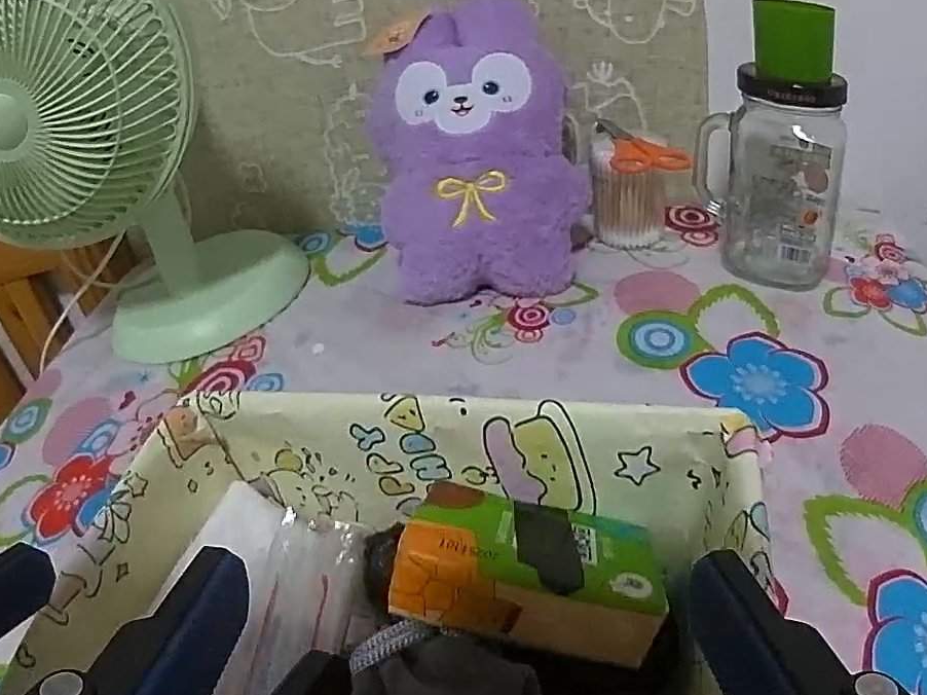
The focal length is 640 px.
At the same distance, could all of the green lid be captured in a frame sized to just contain the purple plush toy?
Yes
Which fits the blank to make this false, farther from or closer to: 'the purple plush toy is ___ the camera than the green desk fan'?
Closer to
If you cropped rows off the top of the photo one at a time, which of the purple plush toy or the green lid would disappear first?
The green lid
Which side edge of the frame is the green desk fan farthest from: left or right?
Right
Suppose the frame were flipped horizontally; would the purple plush toy then be leftward of the green desk fan?
Yes
Assuming the purple plush toy and the green desk fan were identical in real size, which would cover fewer pixels, the green desk fan or the purple plush toy?
The purple plush toy
